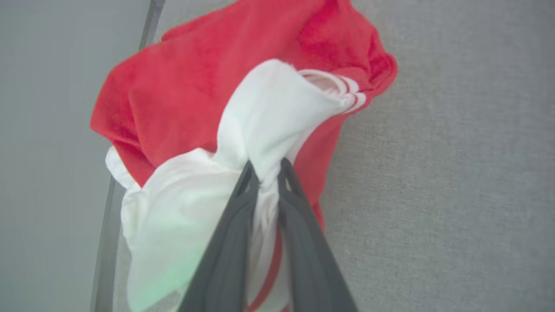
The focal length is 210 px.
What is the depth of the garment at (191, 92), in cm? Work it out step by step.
True size ≈ 23.6 cm
Endpoints: (92, 127), (374, 28)
Size in the image = √((374 − 92)² + (127 − 28)²) = 299 px
Distance = focal length × true size / size in the image = 210 × 23.6 / 299 = 16.6 cm
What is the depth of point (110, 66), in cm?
40.7
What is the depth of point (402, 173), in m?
0.172
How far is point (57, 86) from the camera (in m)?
0.320
